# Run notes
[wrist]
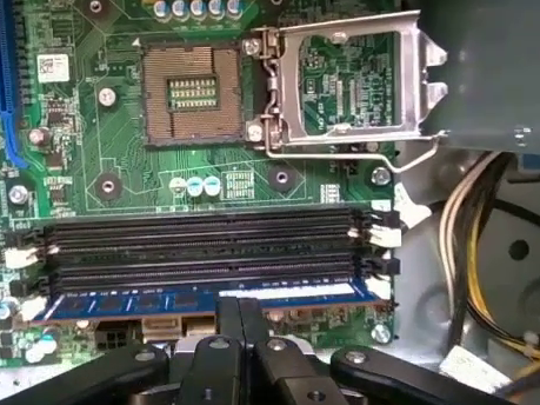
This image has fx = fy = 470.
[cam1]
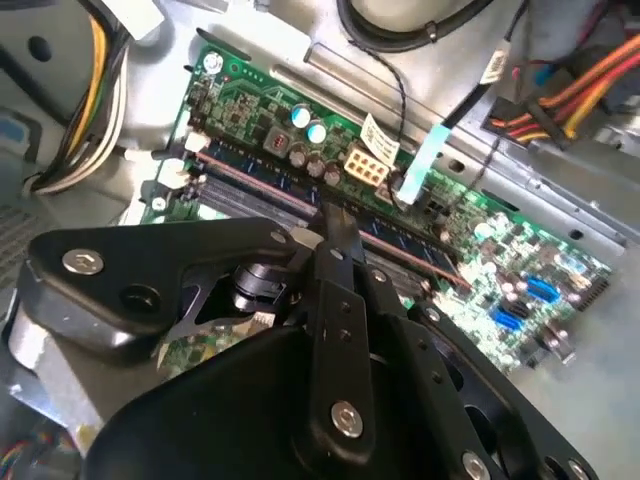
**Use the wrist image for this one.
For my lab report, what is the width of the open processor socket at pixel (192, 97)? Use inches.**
Roughly 1.6 inches.

